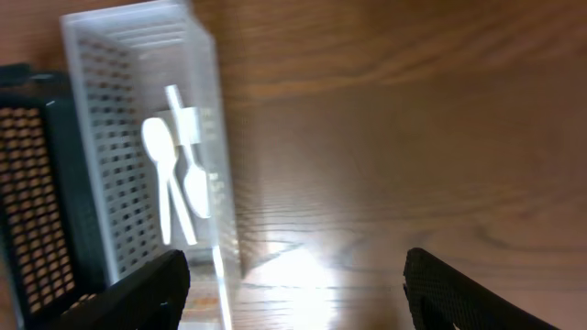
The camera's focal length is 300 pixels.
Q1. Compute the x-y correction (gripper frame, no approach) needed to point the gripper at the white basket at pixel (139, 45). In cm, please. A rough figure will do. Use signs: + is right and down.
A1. (-18, -5)

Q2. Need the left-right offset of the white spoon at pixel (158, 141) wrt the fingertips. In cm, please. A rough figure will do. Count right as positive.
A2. -16

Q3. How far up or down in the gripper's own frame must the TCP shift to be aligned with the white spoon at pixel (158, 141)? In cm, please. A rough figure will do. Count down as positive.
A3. 5

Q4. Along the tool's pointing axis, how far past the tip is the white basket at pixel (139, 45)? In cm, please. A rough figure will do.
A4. 31

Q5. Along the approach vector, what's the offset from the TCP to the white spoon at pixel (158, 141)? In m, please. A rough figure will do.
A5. 0.26

